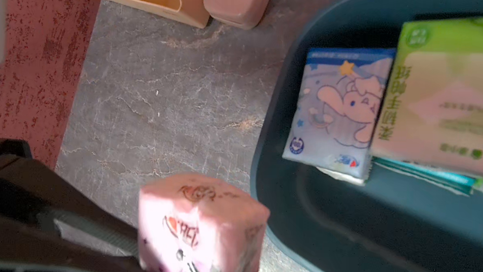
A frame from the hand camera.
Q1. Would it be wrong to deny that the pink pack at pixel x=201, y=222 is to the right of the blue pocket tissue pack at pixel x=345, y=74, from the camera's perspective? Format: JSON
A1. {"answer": "no"}

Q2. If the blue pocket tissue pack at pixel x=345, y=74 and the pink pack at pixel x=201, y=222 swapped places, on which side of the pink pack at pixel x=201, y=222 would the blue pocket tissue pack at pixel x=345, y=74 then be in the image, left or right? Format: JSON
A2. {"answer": "left"}

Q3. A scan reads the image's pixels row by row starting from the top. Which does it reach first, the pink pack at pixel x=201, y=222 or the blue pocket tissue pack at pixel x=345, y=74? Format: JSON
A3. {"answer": "the blue pocket tissue pack"}

